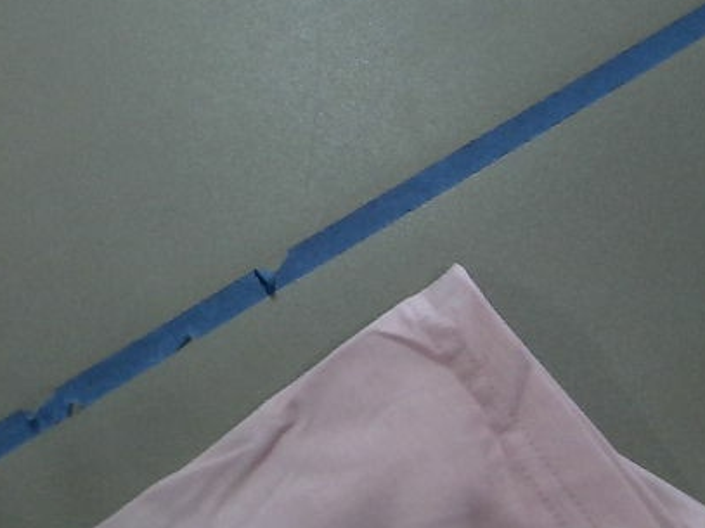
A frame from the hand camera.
Is the point at (298, 70) at less than 100 mm from the camera? Return a boolean. false
How far is the point at (402, 476) from where the picture was taken, in millimeters? Just the number. 217
In this picture, how far from the camera is the point at (331, 426), in millimeters? Just the number. 223
Based on this photo, what's the distance between the point at (636, 243) and the point at (298, 70), in millimeters? Just the number. 124
I wonder if the point at (227, 397) is further away from the camera than the point at (19, 125). Return a boolean. false
Check whether the distance from the camera to the point at (66, 244) is below 550 mm. Return a boolean. true
